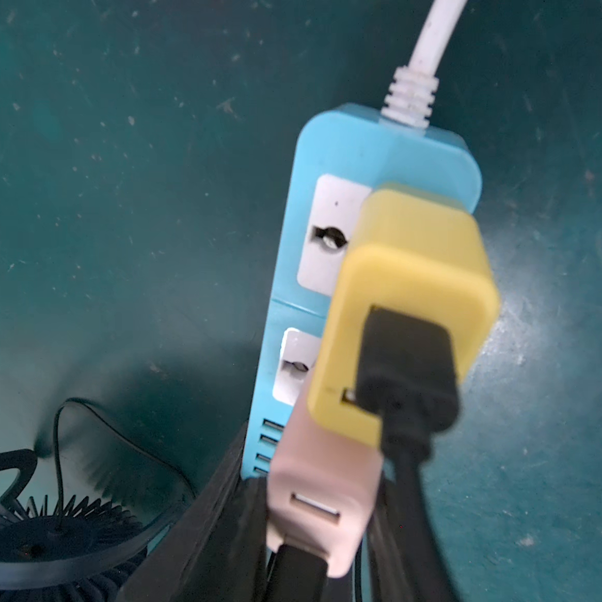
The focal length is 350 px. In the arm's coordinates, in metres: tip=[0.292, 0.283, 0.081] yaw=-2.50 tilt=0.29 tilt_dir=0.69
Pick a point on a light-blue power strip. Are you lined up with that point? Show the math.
Light-blue power strip: pixel (351, 145)
Going straight down, the gripper lands at: (308, 501)
Error right in the image ≈ 0.000 m
Error up in the image ≈ 0.081 m
Image right, in the arm's axes = (cos(yaw), sin(yaw)) = (cos(-2.50), sin(-2.50)) = (-0.801, -0.598)
Image up, in the arm's axes = (-sin(yaw), cos(yaw)) = (0.598, -0.801)
Move = error right * image right + error up * image up = 0.000 * (-0.801, -0.598) + 0.081 * (0.598, -0.801) = (0.048, -0.065) m
Goal = tip + move = (0.292, 0.283) + (0.048, -0.065) = (0.340, 0.218) m
Distance to move = sqrt(0.048^2 + (-0.065)^2) = 0.081 m
Lined up (within 0.02 m)? 0.081 >= 0.02, so no
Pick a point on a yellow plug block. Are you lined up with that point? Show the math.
Yellow plug block: pixel (417, 269)
Going straight down, the gripper lands at: (308, 501)
Error right in the image ≈ 0.019 m
Error up in the image ≈ 0.064 m
Image right, in the arm's axes = (cos(yaw), sin(yaw)) = (cos(-2.50), sin(-2.50)) = (-0.801, -0.598)
Image up, in the arm's axes = (-sin(yaw), cos(yaw)) = (0.598, -0.801)
Move = error right * image right + error up * image up = 0.019 * (-0.801, -0.598) + 0.064 * (0.598, -0.801) = (0.023, -0.063) m
Goal = tip + move = (0.292, 0.283) + (0.023, -0.063) = (0.315, 0.220) m
Distance to move = sqrt(0.023^2 + (-0.063)^2) = 0.067 m
Lined up (within 0.02 m)? 0.067 >= 0.02, so no
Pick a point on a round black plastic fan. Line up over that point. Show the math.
Round black plastic fan: pixel (11, 575)
Going straight down, the gripper lands at: (308, 501)
Error right in the image ≈ -0.145 m
Error up in the image ≈ -0.096 m
Image right, in the arm's axes = (cos(yaw), sin(yaw)) = (cos(-2.50), sin(-2.50)) = (-0.801, -0.598)
Image up, in the arm's axes = (-sin(yaw), cos(yaw)) = (0.598, -0.801)
Move = error right * image right + error up * image up = -0.145 * (-0.801, -0.598) + (-0.096) * (0.598, -0.801) = (0.059, 0.164) m
Goal = tip + move = (0.292, 0.283) + (0.059, 0.164) = (0.351, 0.447) m
Distance to move = sqrt(0.059^2 + 0.164^2) = 0.174 m
Already lined up (within 0.02 m)? 0.174 >= 0.02, so no
